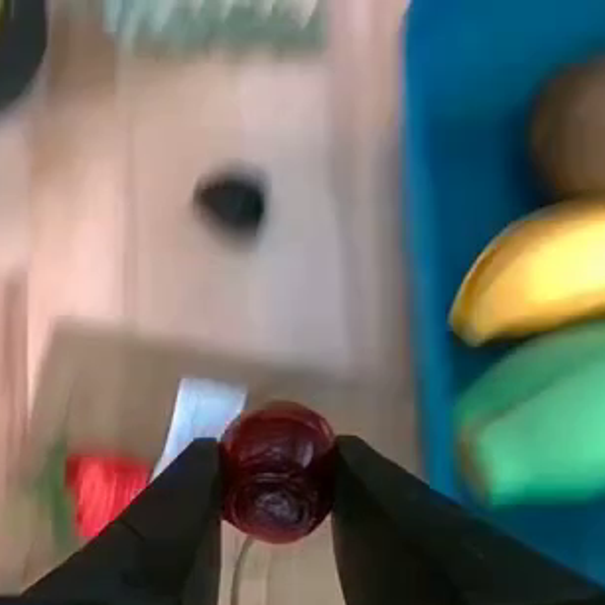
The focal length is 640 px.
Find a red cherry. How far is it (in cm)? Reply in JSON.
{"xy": [280, 440], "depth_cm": 9.9}
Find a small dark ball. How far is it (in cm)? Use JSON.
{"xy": [229, 190], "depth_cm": 22.8}
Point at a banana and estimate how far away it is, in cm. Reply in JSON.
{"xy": [600, 257], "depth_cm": 19.2}
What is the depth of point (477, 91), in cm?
23.2
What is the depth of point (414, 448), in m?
0.225
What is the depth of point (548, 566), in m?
0.063
